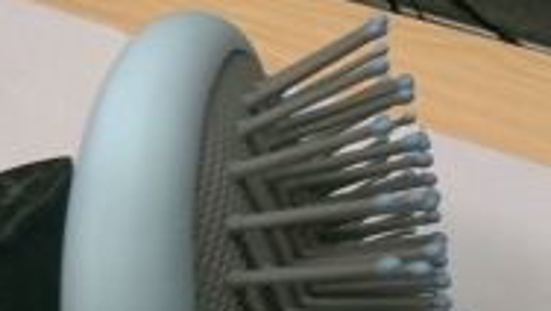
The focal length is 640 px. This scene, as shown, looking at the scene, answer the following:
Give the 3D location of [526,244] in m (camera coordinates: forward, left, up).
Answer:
(0.289, -0.117, -0.042)

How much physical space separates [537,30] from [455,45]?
952 millimetres

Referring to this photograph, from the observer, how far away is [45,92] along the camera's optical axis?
39.6 cm

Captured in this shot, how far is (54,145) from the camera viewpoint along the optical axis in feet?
1.213

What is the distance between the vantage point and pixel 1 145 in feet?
1.231

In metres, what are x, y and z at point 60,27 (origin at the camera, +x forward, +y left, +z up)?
(0.430, 0.141, 0.084)

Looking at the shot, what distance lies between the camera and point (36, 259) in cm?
7.7

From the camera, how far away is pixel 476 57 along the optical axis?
1.277 feet

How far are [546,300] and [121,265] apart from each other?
25.5 cm

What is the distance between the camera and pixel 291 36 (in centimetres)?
42.4

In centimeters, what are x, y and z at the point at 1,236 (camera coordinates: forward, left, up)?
(7.0, 2.9, -0.9)

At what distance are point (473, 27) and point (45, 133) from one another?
1.069 meters

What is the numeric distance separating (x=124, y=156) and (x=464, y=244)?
0.256m

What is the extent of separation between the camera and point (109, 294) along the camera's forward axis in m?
0.062

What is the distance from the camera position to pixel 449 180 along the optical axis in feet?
1.038

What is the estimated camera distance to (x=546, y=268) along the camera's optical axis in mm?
282
